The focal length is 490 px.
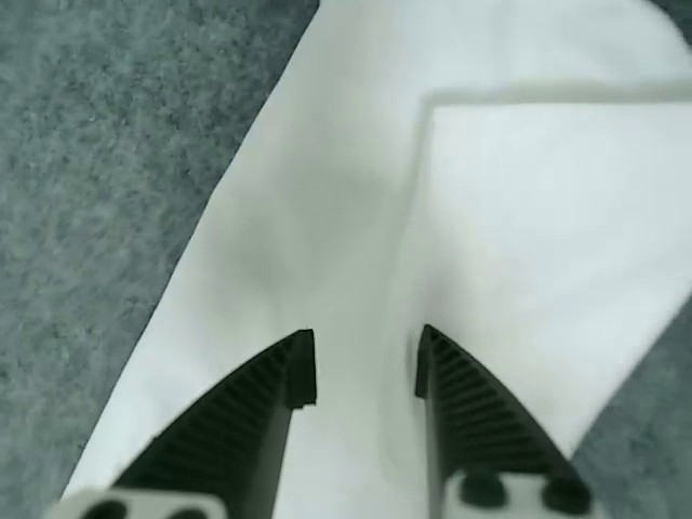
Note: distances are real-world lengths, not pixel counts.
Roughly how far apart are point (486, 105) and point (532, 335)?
0.237ft

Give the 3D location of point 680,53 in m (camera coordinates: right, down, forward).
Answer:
(0.096, -0.059, 0.139)

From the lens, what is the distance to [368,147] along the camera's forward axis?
0.517 feet

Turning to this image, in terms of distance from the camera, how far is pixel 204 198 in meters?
0.17

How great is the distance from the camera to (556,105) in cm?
14.6

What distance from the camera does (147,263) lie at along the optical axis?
17.6cm

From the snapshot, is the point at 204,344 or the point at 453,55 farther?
the point at 204,344

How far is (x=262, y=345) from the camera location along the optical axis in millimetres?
169

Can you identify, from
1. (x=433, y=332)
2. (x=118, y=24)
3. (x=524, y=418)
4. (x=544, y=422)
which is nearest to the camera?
(x=524, y=418)

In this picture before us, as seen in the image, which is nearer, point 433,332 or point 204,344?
point 433,332

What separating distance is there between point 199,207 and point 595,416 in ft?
0.48

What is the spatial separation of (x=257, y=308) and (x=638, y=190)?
4.89 inches

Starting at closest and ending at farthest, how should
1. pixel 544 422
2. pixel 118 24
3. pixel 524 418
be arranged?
pixel 524 418
pixel 544 422
pixel 118 24

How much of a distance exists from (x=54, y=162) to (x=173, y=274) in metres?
0.06

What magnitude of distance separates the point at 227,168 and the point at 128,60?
53 mm

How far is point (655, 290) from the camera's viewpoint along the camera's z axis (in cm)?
14.4

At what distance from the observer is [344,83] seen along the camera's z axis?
0.518 feet

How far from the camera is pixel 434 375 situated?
112mm

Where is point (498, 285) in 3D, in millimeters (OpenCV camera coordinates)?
(48, 8, 152)

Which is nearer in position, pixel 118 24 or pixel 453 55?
pixel 453 55

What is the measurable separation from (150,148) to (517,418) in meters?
0.15

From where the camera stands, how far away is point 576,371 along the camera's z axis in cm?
15.0

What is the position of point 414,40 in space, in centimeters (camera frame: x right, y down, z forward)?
(2.2, -6.9, 15.3)
